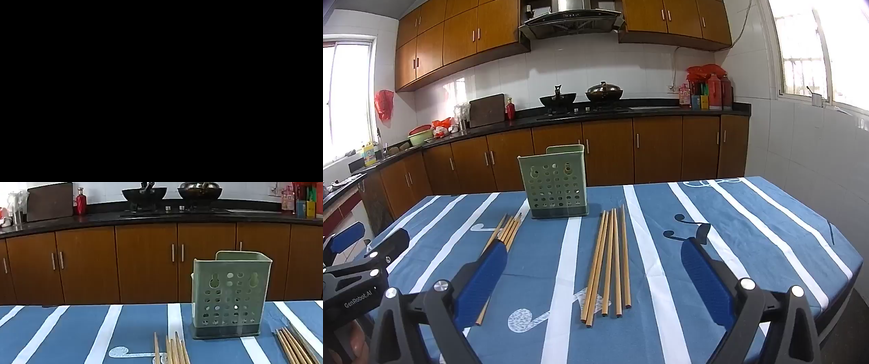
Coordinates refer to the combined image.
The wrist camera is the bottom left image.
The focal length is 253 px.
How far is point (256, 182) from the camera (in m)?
1.91
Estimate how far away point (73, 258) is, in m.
1.54
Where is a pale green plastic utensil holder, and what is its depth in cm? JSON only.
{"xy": [228, 298], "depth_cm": 41.6}
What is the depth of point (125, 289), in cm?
163.1
